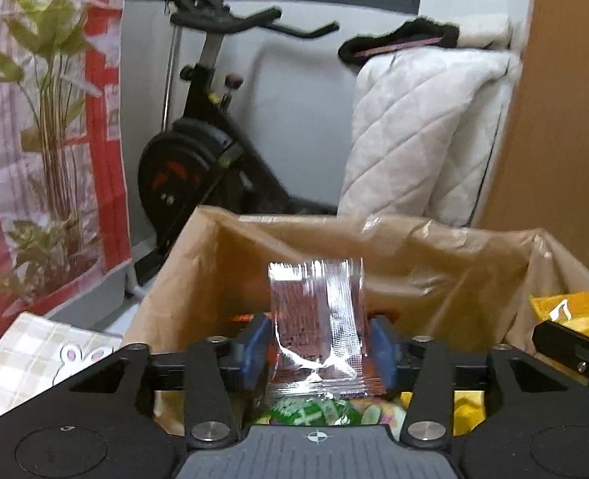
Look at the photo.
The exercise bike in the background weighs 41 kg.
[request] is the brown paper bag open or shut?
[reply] Open at the top
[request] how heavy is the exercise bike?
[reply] 41 kg
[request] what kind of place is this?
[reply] It looks like a room in a home, with an exercise bike by the wall.
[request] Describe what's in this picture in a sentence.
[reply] A black gripper holds a shiny clear-wrapped brown packet over an open brown bag with colourful packs in it, with an exercise bike and a white quilted cover behind.
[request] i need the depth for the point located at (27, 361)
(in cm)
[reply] 35.5 centimetres.
